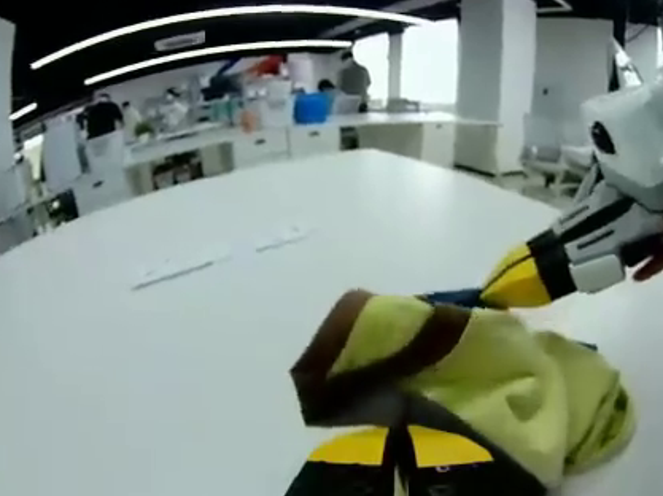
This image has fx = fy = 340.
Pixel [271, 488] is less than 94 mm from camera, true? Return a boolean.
False
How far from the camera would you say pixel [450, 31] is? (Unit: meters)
4.131 m.
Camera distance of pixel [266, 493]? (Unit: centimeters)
15.8 cm.
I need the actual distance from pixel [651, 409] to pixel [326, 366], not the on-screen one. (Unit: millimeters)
262 mm.
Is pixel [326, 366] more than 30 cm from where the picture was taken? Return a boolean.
False
